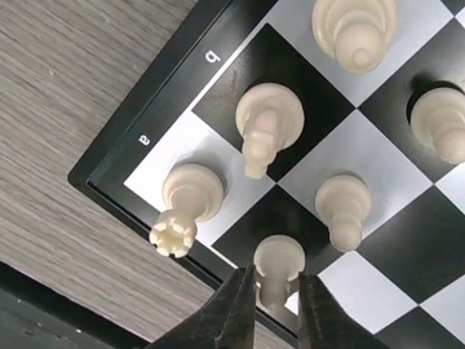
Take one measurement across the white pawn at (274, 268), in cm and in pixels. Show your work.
Physical span ~ 2.1 cm
Endpoints: (259, 298), (290, 238)
Span in the image = sqrt((290 - 259)**2 + (298 - 238)**2) = 68 px
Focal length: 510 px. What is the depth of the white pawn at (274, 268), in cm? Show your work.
Depth = focal length * physical span / span in the image = 510 * 2.1 / 68 = 15.8 cm
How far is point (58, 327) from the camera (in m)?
0.208
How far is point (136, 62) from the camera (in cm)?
14.8
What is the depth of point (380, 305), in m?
0.167
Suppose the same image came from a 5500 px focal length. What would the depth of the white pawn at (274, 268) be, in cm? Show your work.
Depth = focal length * physical span / span in the image = 5500 * 2.1 / 68 = 169.9 cm
